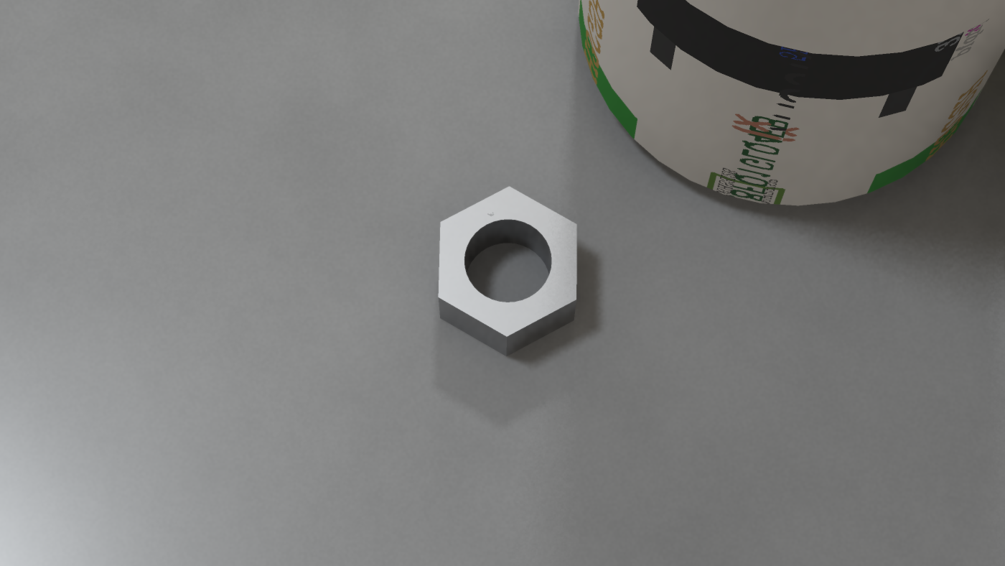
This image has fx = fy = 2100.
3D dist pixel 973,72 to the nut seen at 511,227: 0.090 metres
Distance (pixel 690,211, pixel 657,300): 0.019 metres
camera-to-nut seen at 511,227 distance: 0.398 metres
